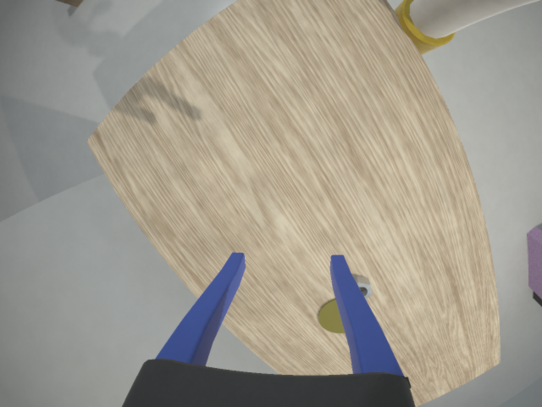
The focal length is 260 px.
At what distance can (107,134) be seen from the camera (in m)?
0.381

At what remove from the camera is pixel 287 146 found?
35.1cm

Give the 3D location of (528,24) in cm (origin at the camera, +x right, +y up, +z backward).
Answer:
(141.9, 105.0, -63.9)

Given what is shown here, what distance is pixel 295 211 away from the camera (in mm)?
381

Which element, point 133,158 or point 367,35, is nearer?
point 367,35

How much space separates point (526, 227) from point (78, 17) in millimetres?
3136

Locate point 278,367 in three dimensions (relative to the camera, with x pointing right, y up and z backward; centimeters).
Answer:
(0.7, -38.3, -51.6)

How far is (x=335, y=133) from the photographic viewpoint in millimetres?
336

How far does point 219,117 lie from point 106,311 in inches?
19.60

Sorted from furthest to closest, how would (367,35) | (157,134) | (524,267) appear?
1. (524,267)
2. (157,134)
3. (367,35)

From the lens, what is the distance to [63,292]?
1.322 feet

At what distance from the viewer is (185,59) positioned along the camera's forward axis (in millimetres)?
326

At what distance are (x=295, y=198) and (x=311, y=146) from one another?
0.080m

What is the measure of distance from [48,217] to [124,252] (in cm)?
23.3

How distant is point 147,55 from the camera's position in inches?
40.88

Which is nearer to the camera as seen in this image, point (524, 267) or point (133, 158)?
point (133, 158)

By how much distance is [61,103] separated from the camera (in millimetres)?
1175
